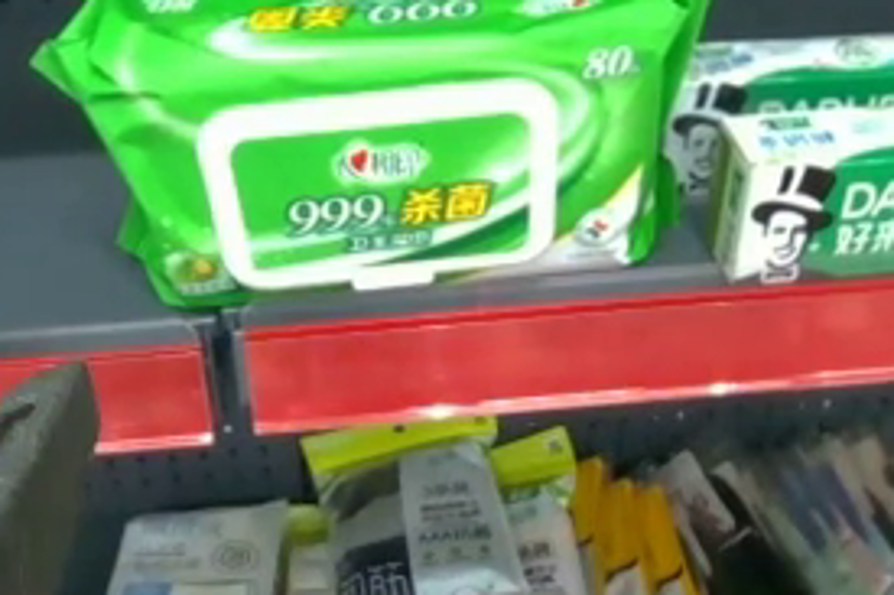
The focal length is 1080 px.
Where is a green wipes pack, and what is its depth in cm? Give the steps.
Pixel: (378, 125)
Endpoints: (109, 147), (666, 101)
Span in pixels = sqrt((666 - 109)**2 + (147 - 101)**2) = 559 px
Actual span ~ 17.9 cm
Depth = focal length * actual span / span in pixels = 1080 * 17.9 / 559 = 34.6 cm
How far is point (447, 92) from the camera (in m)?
0.331
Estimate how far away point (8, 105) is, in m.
0.523
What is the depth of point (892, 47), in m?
0.435
